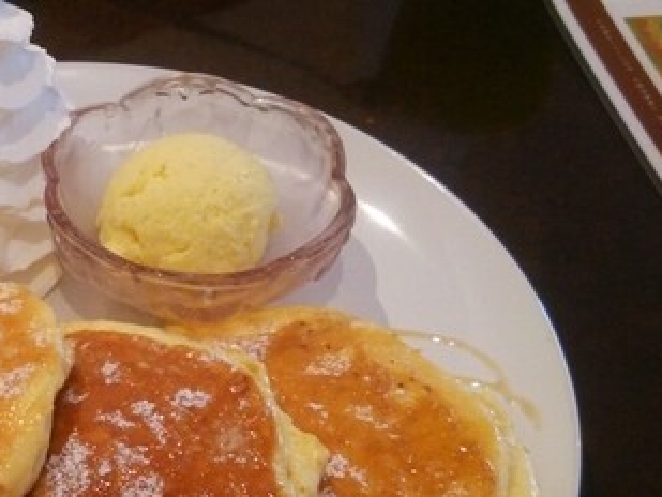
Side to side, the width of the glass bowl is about 9.6 cm.
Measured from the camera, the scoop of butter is 53.9 cm away.
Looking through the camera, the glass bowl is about 58.3 cm away.
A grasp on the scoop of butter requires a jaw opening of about 5.3 cm.
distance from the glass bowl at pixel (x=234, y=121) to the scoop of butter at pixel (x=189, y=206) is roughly 5.7 cm
